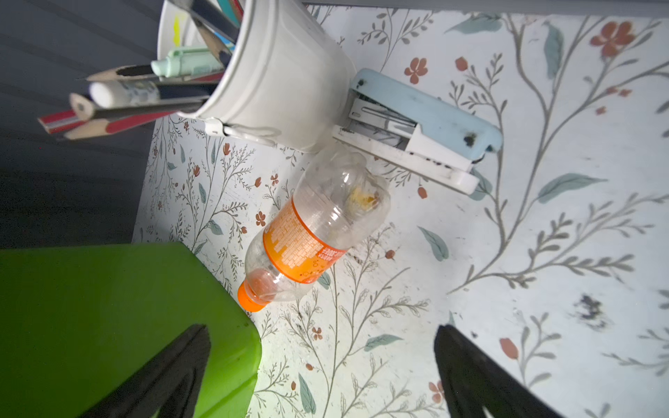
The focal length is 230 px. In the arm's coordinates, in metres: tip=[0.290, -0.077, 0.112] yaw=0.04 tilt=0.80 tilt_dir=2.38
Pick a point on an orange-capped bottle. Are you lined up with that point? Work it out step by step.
Orange-capped bottle: pixel (311, 232)
Where the gripper would land if it went straight down: (396, 283)
Error right in the picture ≈ -0.037 m
Error up in the picture ≈ 0.037 m
Picture right, in the arm's axes = (cos(yaw), sin(yaw)) = (cos(0.04), sin(0.04)) = (0.999, 0.040)
Picture up, in the arm's axes = (-sin(yaw), cos(yaw)) = (-0.040, 0.999)
Move = error right × picture right + error up × picture up = -0.037 × (0.999, 0.040) + 0.037 × (-0.040, 0.999) = (-0.038, 0.035) m
Target = tip + move = (0.290, -0.077) + (-0.038, 0.035) = (0.252, -0.042) m
Distance to move = √((-0.038)² + 0.035²) = 0.052 m
Lined up (within 0.02 m)? 0.052 ≥ 0.02, so no
